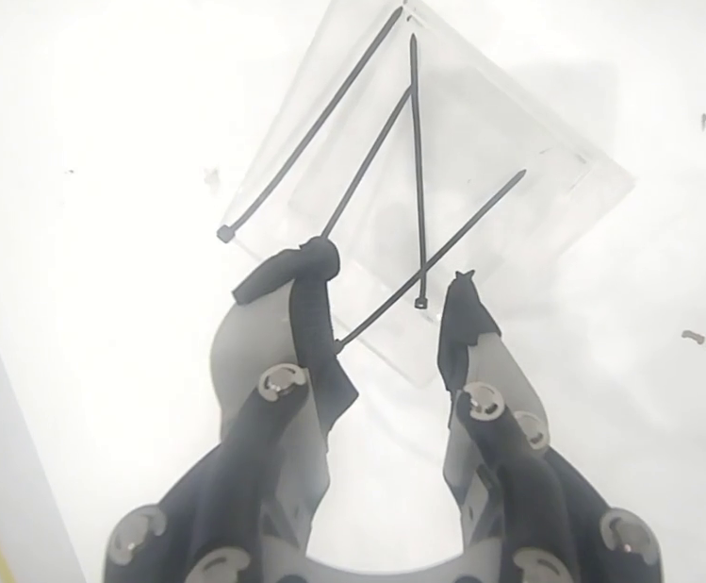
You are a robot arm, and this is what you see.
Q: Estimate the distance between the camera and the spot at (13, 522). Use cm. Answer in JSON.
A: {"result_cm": 198.1}
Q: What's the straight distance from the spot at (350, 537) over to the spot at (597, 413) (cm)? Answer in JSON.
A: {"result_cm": 16.7}
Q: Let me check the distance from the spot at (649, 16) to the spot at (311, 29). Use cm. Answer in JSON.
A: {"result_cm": 11.3}
